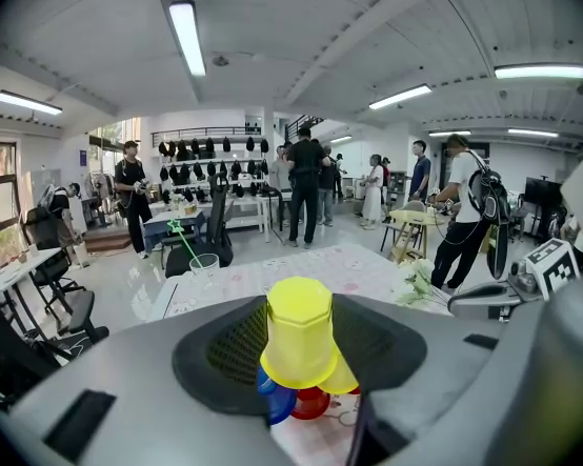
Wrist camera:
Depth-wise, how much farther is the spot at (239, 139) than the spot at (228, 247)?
Depth difference is 1.13 metres.
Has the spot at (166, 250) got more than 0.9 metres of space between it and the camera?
yes
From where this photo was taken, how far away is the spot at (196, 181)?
The depth is 2.60 metres.
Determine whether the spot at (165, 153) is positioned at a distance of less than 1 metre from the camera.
no
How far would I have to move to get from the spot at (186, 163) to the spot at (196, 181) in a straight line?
roughly 0.37 metres
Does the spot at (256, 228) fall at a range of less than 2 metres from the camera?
no
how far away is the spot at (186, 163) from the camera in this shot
2.34 metres, roughly.
